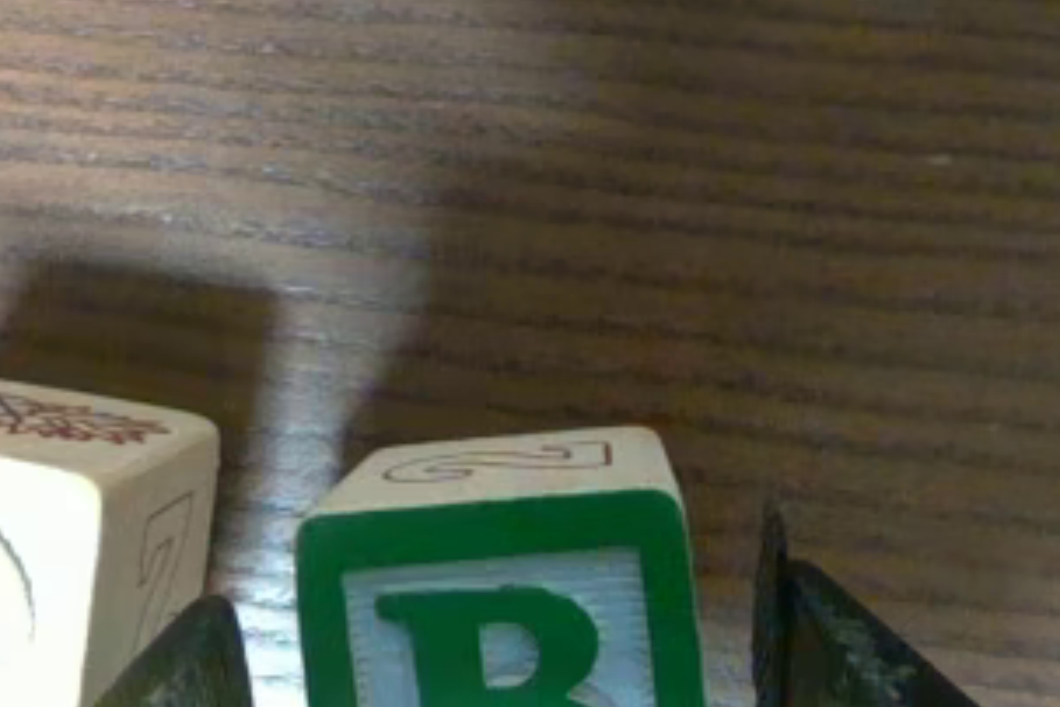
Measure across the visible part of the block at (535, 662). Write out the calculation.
Physical span ≈ 2.9 cm
Endpoints: (309, 682), (699, 648)
Span in the image = √((699 − 309)² + (682 − 648)²) = 391 px
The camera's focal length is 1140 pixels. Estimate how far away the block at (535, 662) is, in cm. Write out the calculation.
Distance = focal length × physical span / span in the image = 1140 × 2.9 / 391 = 8.5 cm
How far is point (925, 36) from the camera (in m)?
0.110
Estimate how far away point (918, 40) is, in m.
0.111
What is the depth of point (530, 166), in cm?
11.4
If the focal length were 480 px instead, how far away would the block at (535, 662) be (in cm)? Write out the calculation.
Distance = focal length × physical span / span in the image = 480 × 2.9 / 391 = 3.6 cm
